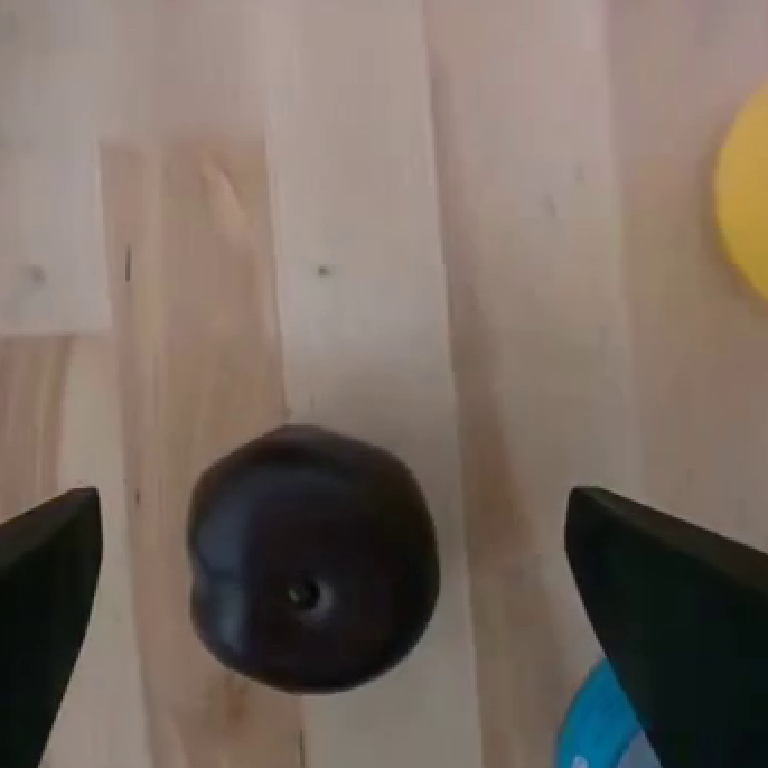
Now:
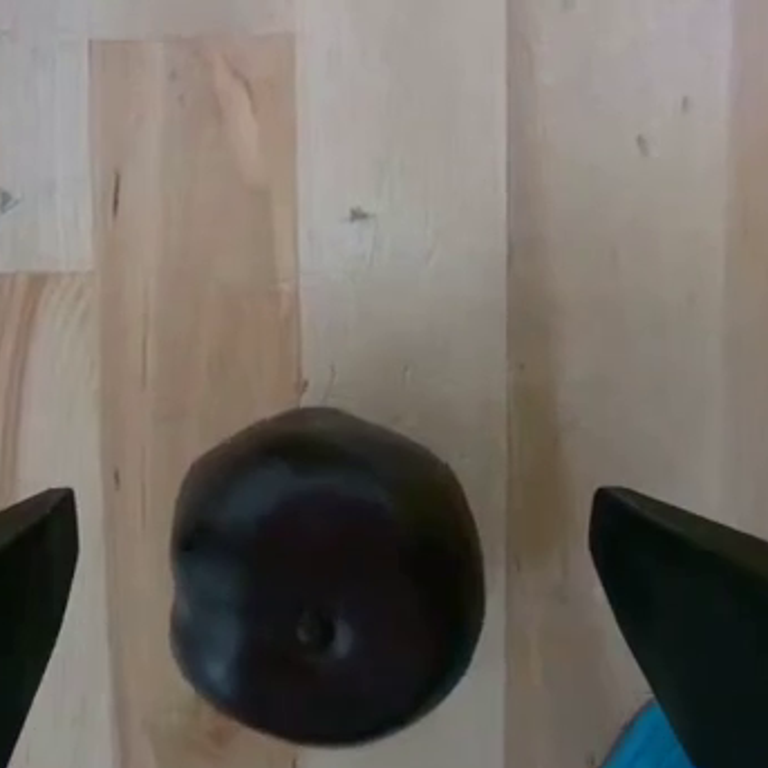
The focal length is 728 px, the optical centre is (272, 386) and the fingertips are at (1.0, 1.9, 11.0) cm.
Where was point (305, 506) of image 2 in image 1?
[293, 499]
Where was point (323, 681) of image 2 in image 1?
[312, 633]
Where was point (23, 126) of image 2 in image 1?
[50, 216]
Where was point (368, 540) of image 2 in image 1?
[340, 520]
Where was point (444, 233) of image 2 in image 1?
[393, 283]
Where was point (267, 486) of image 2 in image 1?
[261, 486]
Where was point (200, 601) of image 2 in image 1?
[212, 579]
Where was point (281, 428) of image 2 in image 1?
[271, 440]
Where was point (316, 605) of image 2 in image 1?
[303, 570]
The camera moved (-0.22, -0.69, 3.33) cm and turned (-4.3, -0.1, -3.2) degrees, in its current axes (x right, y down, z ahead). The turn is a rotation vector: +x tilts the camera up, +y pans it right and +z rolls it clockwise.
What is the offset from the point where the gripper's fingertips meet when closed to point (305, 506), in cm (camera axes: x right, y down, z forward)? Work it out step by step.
Match in image 1: (293, 499)
Lens distortion: small
With the camera's turn undone = (293, 499) rotated by (4.3, 0.1, 3.2) degrees = (289, 445)
Disparity in y = 445 - 506 = -61 px
Pixels from centre = 445 - 386 = 59 px
Depth = (focal length · move down - pixels from centre · move ahead) / disparity = (728 · (-0.69) - 59 · 3.33) / (-61) = (-502.32 - 196.47) / (-61) = -698.79 / (-61) = 11.5 cm
Right of the camera = (x - centre x) · depth / focal length = (305 - 272) · 11.5 / 728 = 0.5 cm
Down from the camera = (y - centre y) · depth / focal length = (506 - 386) · 11.5 / 728 = 1.9 cm
From the fingertips = (right, down, depth) - fingertips = (0.5, 1.9, 11.5) - (1.0, 1.9, 11.0) = (-0.5, 0.0, 0.5) cm
Would the fingertips close on that exact spot? yes
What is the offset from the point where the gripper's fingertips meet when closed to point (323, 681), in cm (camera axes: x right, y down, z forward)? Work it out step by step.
Match in image 1: (312, 633)
Lens distortion: small
With the camera's turn undone = (312, 633) rotated by (4.3, 0.1, 3.2) degrees = (300, 575)
Disparity in y = 575 - 681 = -106 px
Pixels from centre = 575 - 386 = 189 px
Depth = (focal length · move down - pixels from centre · move ahead) / disparity = (728 · (-0.69) - 189 · 3.33) / (-106) = (-502.32 - 629.37) / (-106) = -1131.69 / (-106) = 10.7 cm
Right of the camera = (x - centre x) · depth / focal length = (323 - 272) · 10.7 / 728 = 0.7 cm
Down from the camera = (y - centre y) · depth / focal length = (681 - 386) · 10.7 / 728 = 4.3 cm
From the fingertips = (right, down, depth) - fingertips = (0.7, 4.3, 10.7) - (1.0, 1.9, 11.0) = (-0.3, 2.4, -0.3) cm
Would the fingertips close on that exact spot? no
